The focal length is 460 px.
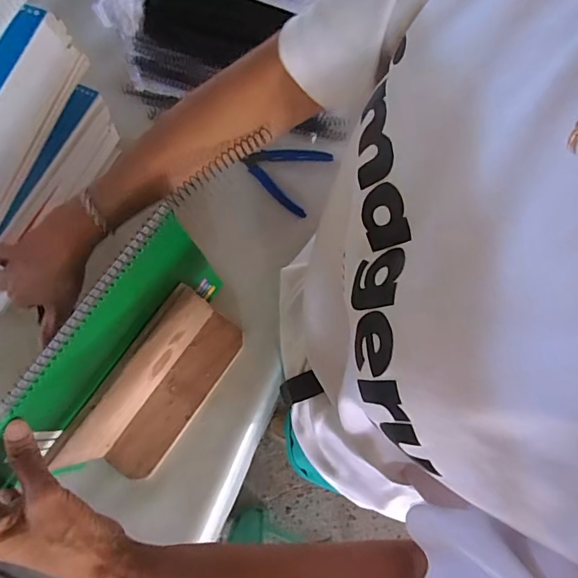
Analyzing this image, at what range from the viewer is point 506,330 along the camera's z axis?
19.2 centimetres

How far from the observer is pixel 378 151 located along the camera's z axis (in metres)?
0.273

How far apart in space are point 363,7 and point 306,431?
0.339 metres

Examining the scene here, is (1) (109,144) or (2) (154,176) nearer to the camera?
(2) (154,176)

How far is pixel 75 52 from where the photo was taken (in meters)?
0.484

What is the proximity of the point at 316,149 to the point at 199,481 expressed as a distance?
0.409 m

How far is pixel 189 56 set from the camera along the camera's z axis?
599mm

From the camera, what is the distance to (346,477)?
1.368 feet

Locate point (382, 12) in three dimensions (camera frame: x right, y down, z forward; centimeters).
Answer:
(5.4, -15.8, 26.0)

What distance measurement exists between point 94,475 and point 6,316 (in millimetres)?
205

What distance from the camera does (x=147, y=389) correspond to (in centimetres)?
47.6

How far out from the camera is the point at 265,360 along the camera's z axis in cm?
51.7

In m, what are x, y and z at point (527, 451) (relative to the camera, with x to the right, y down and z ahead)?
(0.100, 0.068, 0.191)

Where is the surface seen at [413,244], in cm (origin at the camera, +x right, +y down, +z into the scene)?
(6.9, -2.5, 25.4)

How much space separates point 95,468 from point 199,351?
0.567 feet

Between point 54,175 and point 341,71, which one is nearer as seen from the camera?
point 341,71

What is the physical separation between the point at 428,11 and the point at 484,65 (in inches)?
2.02

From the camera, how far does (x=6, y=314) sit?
51.7 centimetres

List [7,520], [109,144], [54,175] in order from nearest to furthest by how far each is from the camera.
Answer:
1. [7,520]
2. [54,175]
3. [109,144]

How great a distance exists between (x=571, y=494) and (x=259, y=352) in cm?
36.6

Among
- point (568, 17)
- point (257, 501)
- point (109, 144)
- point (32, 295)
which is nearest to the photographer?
point (568, 17)

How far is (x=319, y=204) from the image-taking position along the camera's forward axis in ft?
1.831

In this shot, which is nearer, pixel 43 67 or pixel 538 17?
pixel 538 17
